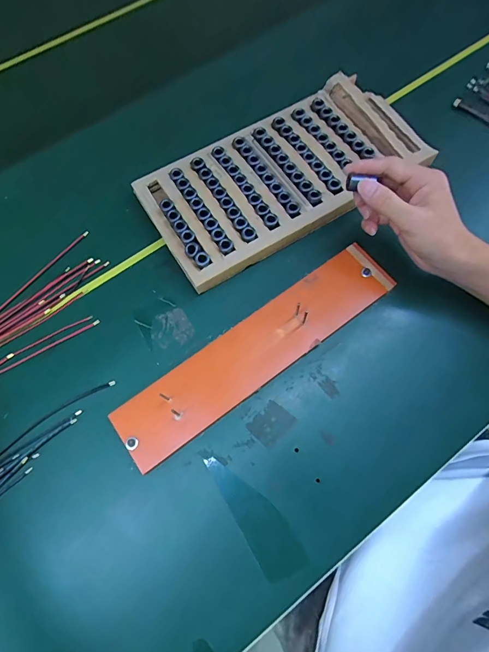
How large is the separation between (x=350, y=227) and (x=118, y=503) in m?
0.398

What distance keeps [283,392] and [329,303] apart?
4.60 inches

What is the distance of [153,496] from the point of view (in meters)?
0.371

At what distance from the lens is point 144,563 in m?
0.354

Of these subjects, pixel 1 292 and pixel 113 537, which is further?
pixel 1 292

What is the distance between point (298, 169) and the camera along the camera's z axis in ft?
1.520

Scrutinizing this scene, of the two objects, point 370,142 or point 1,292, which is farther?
point 1,292

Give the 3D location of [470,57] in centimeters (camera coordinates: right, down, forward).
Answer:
(30.6, -36.2, 49.5)

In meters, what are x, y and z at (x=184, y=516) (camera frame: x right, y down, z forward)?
(-0.059, 0.188, 0.362)

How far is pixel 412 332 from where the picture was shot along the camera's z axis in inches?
16.18

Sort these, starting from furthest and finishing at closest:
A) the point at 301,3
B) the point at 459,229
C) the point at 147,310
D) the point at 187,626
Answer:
1. the point at 301,3
2. the point at 147,310
3. the point at 459,229
4. the point at 187,626

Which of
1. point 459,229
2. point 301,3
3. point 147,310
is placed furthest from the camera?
point 301,3

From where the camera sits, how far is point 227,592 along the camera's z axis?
0.334 m

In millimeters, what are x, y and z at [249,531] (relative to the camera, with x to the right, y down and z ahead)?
(4, 195, 348)

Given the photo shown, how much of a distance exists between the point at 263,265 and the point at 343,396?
18.1 centimetres

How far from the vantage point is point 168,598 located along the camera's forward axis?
1.113 ft

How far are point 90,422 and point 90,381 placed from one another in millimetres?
44

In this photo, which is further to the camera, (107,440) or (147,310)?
(147,310)

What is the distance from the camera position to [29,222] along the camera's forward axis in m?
0.804

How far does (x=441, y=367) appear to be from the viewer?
39.5 cm

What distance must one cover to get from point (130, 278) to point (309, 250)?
22.3cm

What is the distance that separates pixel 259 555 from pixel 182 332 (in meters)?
0.236

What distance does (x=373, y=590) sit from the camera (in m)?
0.330
